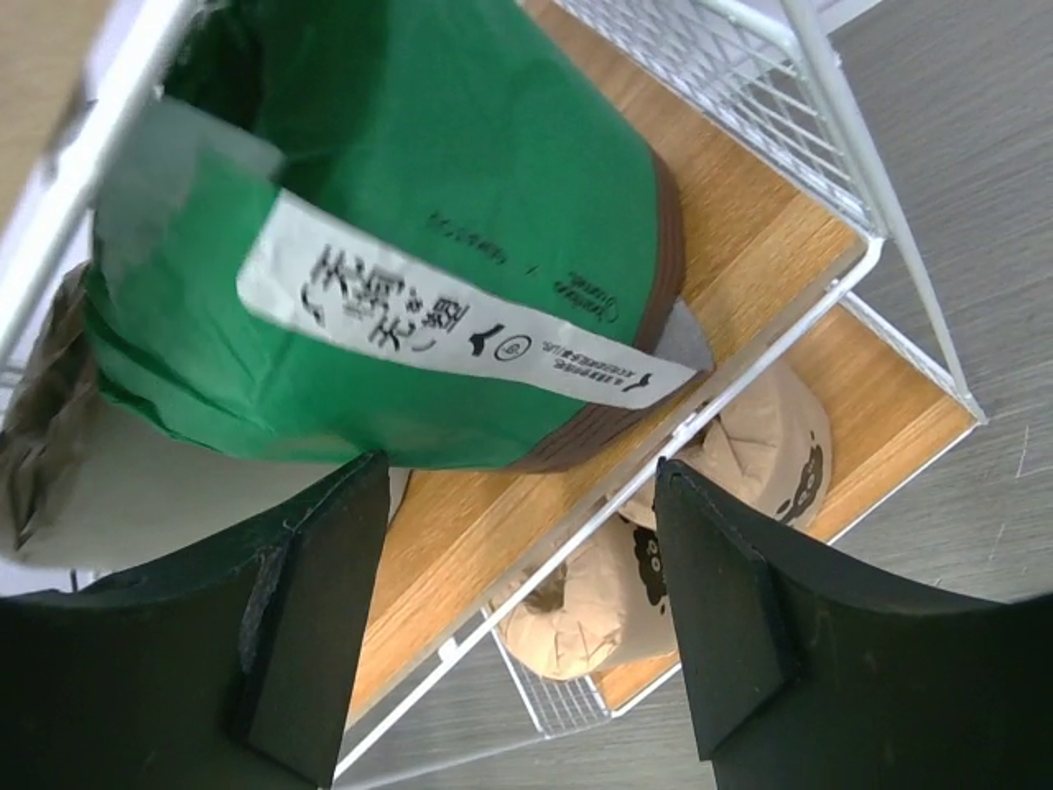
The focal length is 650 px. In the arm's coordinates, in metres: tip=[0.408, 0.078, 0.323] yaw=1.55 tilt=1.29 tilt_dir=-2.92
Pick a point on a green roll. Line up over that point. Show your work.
Green roll: at (412, 231)
Where the gripper would land: (856, 559)
Gap right in the image ≈ 0.018 m, ignoring height (the point only appears left of the landing spot because of the viewpoint)
Gap up in the image ≈ 0.031 m
Image right, in the arm's axes = (cos(yaw), sin(yaw)) = (cos(1.55), sin(1.55)) = (0.021, 1.000)
Image up, in the arm's axes = (-sin(yaw), cos(yaw)) = (-1.000, 0.021)
Move = gap right × image right + gap up × image up = 0.018 × (0.021, 1.000) + 0.031 × (-1.000, 0.021) = (-0.031, 0.019) m
Target = tip + move = (0.408, 0.078) + (-0.031, 0.019) = (0.377, 0.097) m
Length of the move = √((-0.031)² + 0.019²) = 0.036 m
Lined up before the move (within 0.02 m)? 0.036 ≥ 0.02, so no
